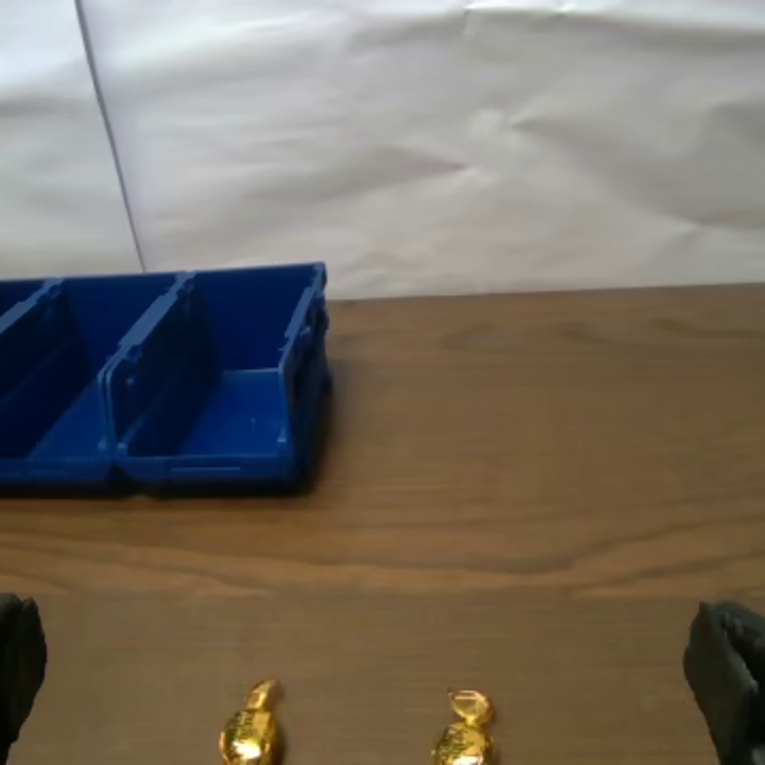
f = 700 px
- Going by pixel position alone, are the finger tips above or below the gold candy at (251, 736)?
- Above.
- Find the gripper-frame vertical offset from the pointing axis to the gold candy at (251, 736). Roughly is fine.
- Down 16 cm.
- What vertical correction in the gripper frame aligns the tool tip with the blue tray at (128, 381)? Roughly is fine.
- Down 10 cm.
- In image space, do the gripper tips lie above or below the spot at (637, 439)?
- Below.
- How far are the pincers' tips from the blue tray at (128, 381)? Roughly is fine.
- Approx. 31 cm.
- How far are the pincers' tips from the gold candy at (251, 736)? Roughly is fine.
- Approx. 19 cm.
